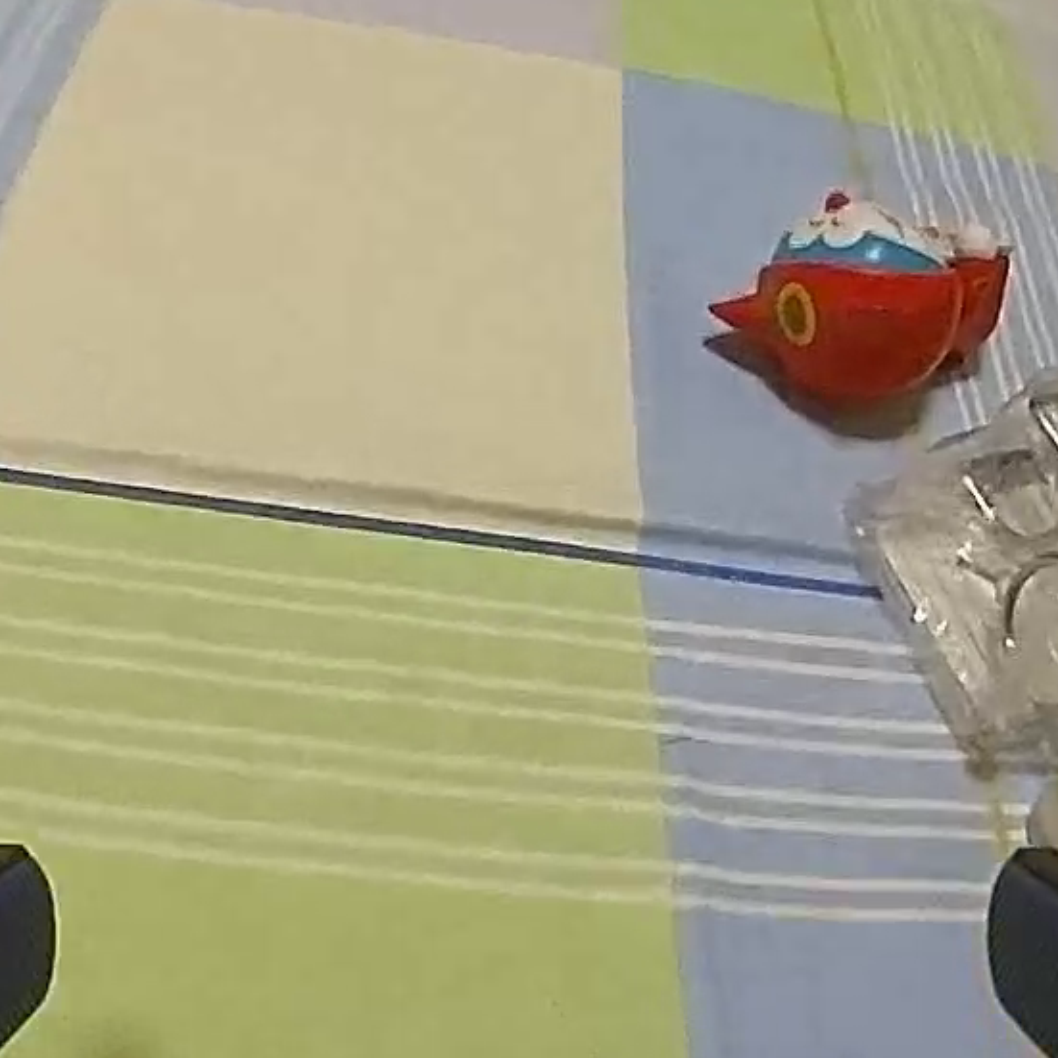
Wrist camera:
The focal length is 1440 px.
Operator: I'm curious how wide the red toy is.
Options: 5.0 centimeters | 13.8 centimeters | 3.0 centimeters | 8.3 centimeters
Robot: 5.0 centimeters
